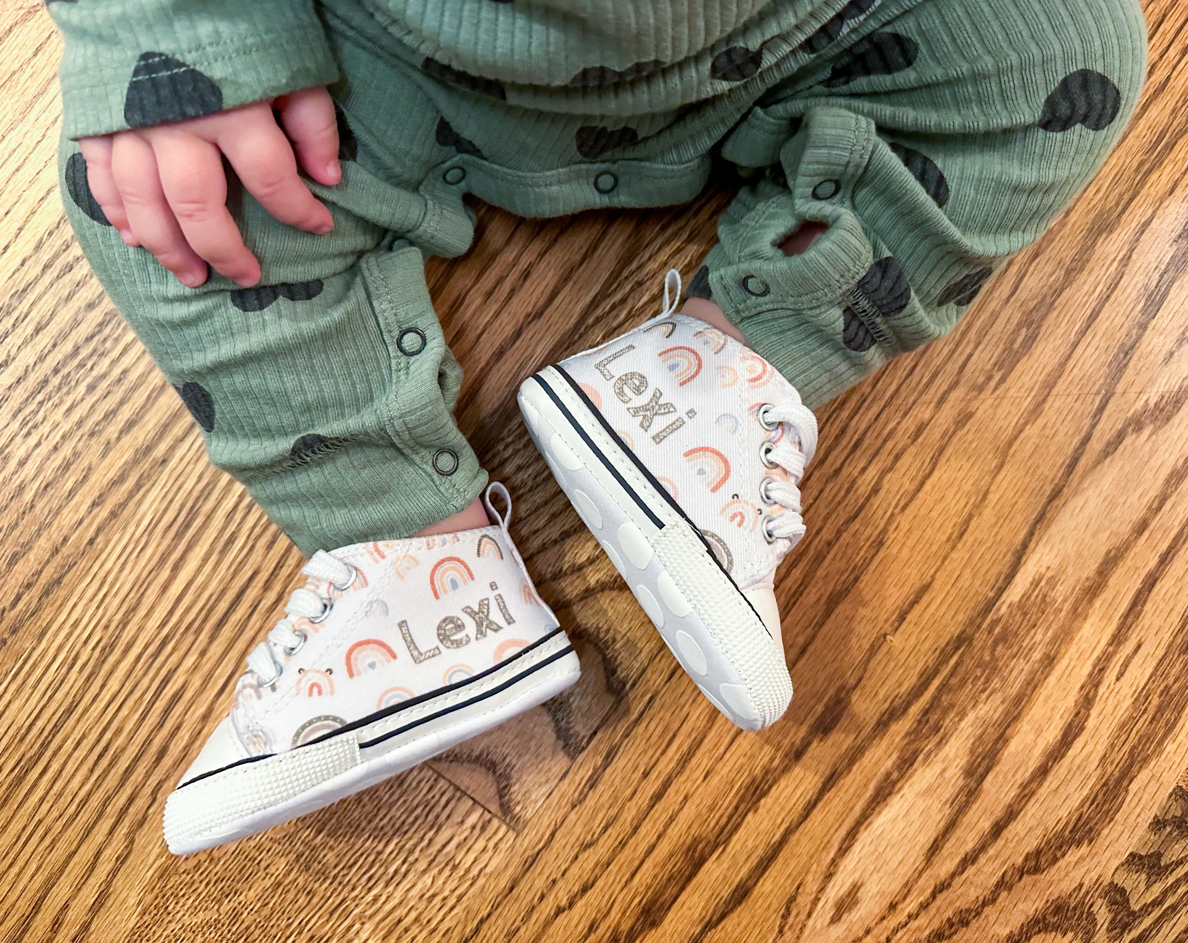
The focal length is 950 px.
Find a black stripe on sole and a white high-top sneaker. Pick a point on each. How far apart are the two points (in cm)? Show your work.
Black stripe on sole: at (406, 704), depth: about 24.4 cm
White high-top sneaker: at (687, 488), depth: about 24.7 cm
Gap across the image: about 9.1 cm
Depth gap = 24.7 - 24.4 = 0.3 cm
Distance = sqrt(gap across the image^2 + depth gap^2) = sqrt(9.1^2 + 0.3^2) = 9.1 cm
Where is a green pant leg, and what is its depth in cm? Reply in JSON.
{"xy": [311, 361], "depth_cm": 23.2}
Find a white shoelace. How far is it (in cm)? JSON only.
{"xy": [789, 463], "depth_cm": 25.4}
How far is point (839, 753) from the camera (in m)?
0.284
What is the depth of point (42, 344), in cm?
27.8
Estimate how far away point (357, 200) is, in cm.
23.1
